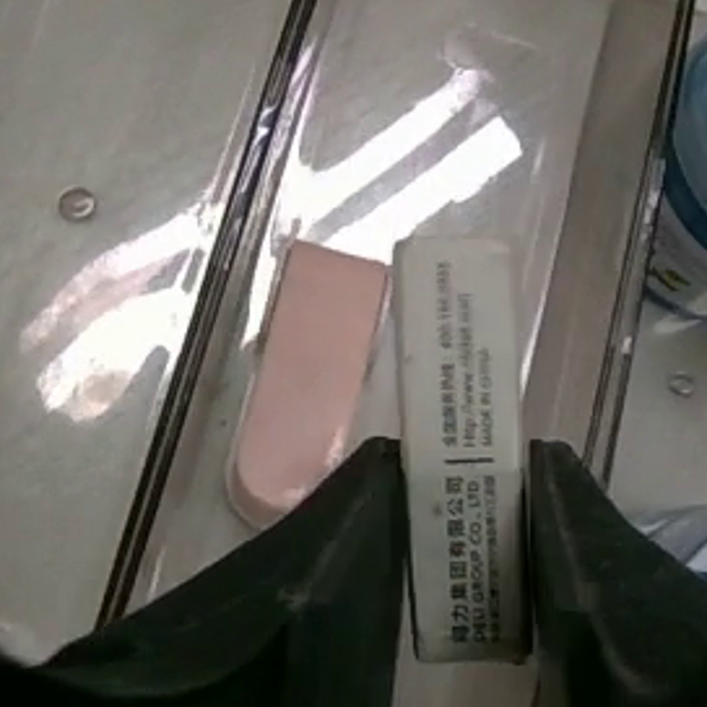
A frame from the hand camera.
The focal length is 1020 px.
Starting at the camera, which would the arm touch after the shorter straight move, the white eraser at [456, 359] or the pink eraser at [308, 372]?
the white eraser

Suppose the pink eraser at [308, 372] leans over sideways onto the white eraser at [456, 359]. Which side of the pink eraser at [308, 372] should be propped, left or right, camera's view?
right

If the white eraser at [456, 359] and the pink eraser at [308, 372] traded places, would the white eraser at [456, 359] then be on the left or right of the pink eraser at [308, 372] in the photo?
left

